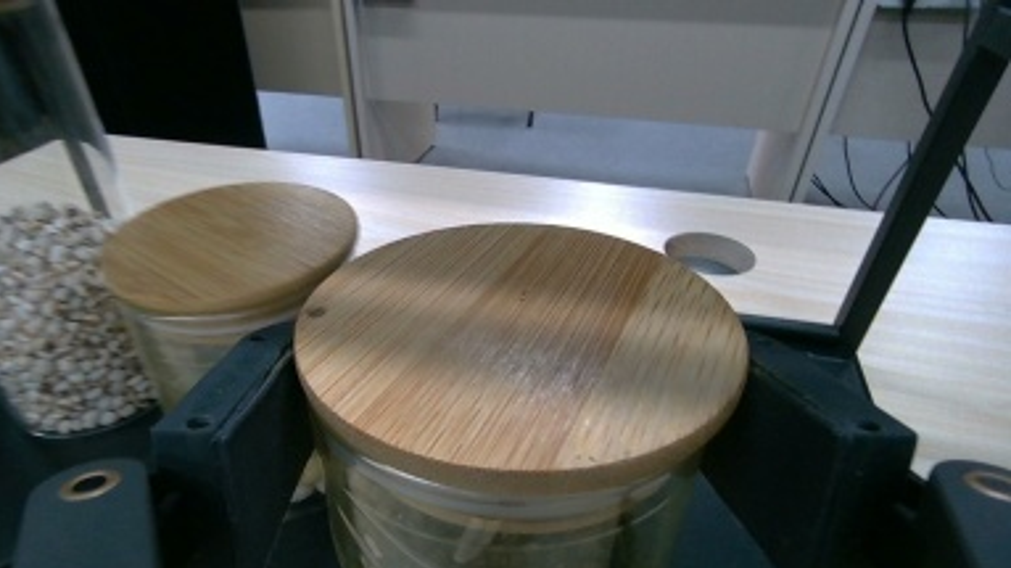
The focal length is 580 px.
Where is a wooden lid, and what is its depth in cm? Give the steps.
Pixel: (523, 352)
Edge pixels: (296, 359), (745, 359)
Span in the image = 745 − 296 = 449 px
Physical span ≈ 6.1 cm
Depth = focal length × physical span ÷ span in the image = 580 × 6.1 ÷ 449 = 7.9 cm
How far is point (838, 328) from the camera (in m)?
0.258
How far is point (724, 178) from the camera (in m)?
2.039
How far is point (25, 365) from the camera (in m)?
0.192
